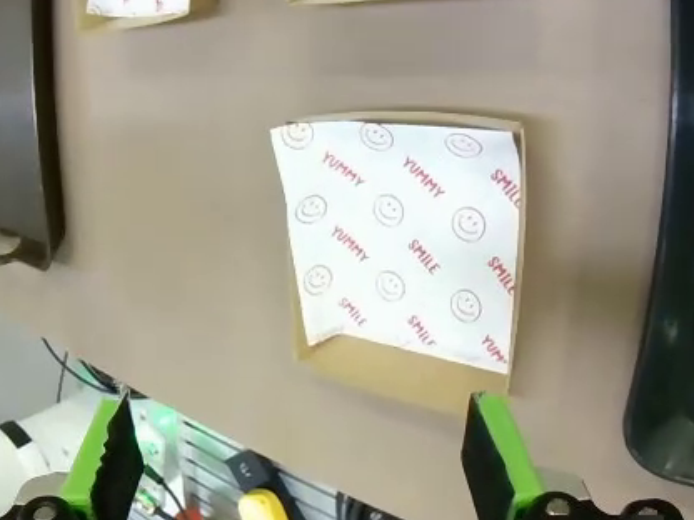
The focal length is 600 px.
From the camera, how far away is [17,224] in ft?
1.91

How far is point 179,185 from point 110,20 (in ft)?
0.47

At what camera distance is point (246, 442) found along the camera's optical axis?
1.475 ft

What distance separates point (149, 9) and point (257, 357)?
262 millimetres

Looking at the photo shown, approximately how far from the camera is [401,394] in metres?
0.32

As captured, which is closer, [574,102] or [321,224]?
[574,102]

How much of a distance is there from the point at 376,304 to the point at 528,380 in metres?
0.10

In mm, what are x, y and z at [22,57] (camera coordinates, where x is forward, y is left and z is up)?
(504, 312, 197)

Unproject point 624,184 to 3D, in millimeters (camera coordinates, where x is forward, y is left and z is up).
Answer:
(254, -127, 33)

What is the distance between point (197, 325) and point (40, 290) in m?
0.26

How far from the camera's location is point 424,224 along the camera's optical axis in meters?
0.32

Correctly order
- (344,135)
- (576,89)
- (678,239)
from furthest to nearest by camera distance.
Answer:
1. (344,135)
2. (576,89)
3. (678,239)

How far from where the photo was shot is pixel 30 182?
1.778ft

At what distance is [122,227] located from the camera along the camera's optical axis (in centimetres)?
47.1

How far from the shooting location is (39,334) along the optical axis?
0.62 m

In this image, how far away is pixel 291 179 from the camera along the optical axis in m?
0.32

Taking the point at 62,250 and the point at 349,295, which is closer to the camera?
the point at 349,295

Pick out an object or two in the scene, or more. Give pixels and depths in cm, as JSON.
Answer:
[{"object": "empty box", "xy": [404, 249], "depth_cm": 32.6}]
